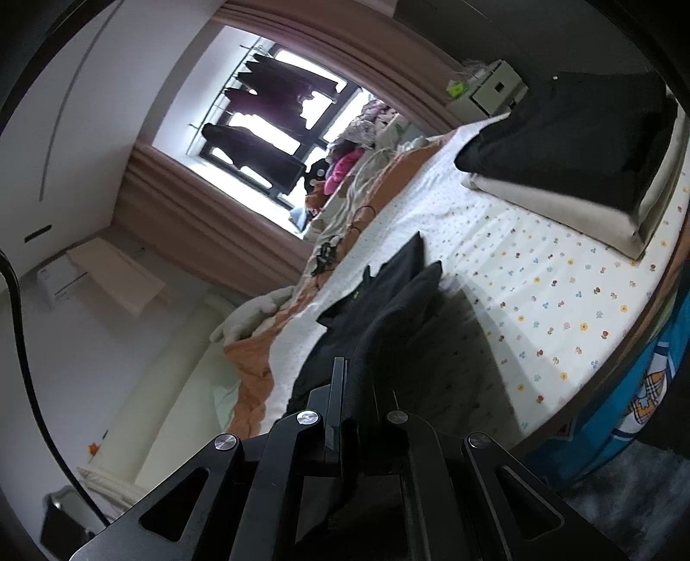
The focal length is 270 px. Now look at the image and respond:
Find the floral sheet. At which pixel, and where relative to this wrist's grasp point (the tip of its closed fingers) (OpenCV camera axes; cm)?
[538, 276], offset (20.8, -6.0, 10.6)

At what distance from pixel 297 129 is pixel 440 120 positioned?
1123mm

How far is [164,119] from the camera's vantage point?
4.723 feet

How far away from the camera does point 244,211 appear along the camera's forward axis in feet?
5.722

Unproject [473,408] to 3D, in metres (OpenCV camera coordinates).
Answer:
(0.124, 0.109, 0.224)

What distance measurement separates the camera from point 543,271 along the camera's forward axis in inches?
9.16

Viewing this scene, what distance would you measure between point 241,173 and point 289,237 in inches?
53.25

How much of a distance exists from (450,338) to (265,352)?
112.5 cm

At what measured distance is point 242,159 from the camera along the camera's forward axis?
189.4cm

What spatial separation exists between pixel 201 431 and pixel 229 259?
1293 millimetres

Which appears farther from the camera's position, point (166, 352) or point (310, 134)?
point (310, 134)

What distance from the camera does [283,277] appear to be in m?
2.009

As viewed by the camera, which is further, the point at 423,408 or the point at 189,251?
the point at 189,251

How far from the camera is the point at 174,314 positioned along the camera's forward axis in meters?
1.753

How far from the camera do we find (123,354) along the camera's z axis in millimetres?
1264

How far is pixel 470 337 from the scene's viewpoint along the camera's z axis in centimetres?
28.5

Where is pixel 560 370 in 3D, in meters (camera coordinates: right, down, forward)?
(0.182, 0.062, 0.166)

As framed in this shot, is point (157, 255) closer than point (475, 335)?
No
